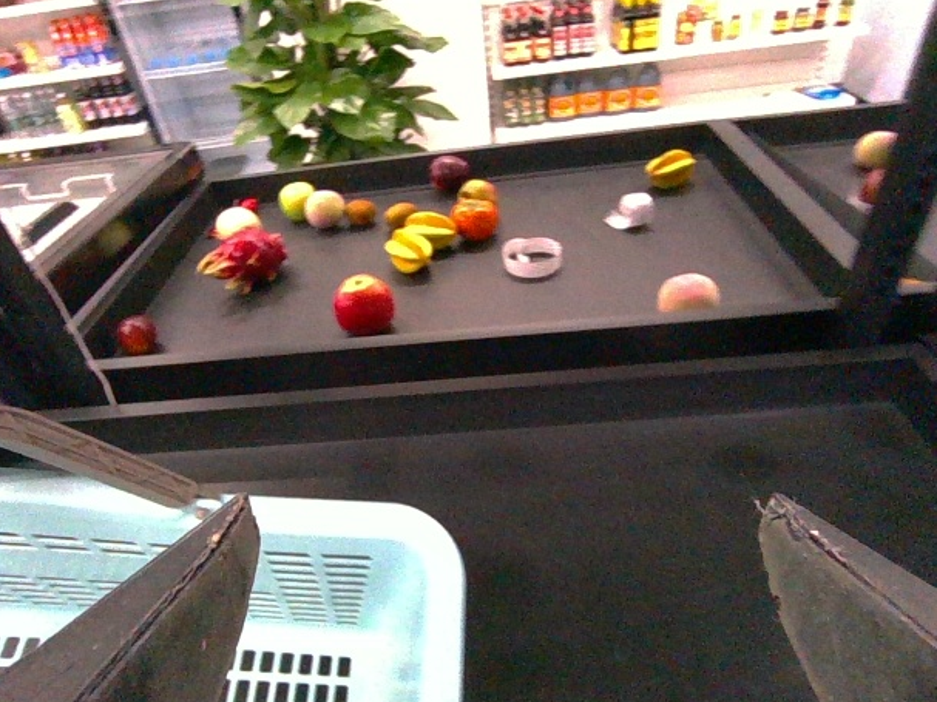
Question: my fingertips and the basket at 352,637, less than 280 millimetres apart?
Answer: No.

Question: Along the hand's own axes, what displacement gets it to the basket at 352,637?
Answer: 73 millimetres to the left, then 309 millimetres down, then 203 millimetres forward.

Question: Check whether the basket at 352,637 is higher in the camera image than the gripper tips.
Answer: No.

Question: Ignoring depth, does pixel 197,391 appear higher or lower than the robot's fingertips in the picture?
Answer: Higher.

